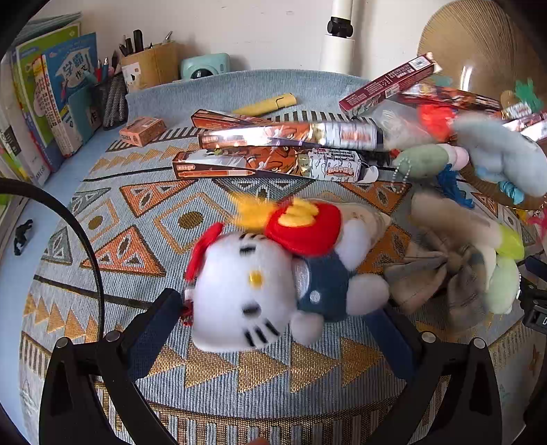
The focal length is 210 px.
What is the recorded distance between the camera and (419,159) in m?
0.136

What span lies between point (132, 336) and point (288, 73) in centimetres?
30.4

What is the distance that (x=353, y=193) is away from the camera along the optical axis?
0.161m

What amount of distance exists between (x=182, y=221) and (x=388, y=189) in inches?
6.62

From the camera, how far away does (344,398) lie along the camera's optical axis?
0.075 metres

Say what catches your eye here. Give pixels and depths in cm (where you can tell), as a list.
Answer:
- white cat plush (244,293): 7.9 cm
- round woven basket (477,43)
- pen holder (151,64): 19.9 cm
- patterned cloth (133,241): 13.0 cm

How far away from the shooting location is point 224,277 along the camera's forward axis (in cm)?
8.2

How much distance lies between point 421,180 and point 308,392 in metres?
0.208

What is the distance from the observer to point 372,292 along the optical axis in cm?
8.2

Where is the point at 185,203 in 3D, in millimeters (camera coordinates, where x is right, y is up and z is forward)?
(-67, 14, 152)

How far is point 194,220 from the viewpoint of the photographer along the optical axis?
142 mm

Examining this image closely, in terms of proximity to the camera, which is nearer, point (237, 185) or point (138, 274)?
point (138, 274)

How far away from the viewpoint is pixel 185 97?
0.240m

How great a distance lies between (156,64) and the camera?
0.205 metres

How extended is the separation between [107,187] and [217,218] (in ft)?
0.456

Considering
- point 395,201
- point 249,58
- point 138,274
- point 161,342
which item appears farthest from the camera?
point 249,58

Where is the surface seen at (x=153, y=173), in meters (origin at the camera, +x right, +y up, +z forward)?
(-0.113, 0.047, 0.176)

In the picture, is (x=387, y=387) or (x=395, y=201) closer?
(x=387, y=387)
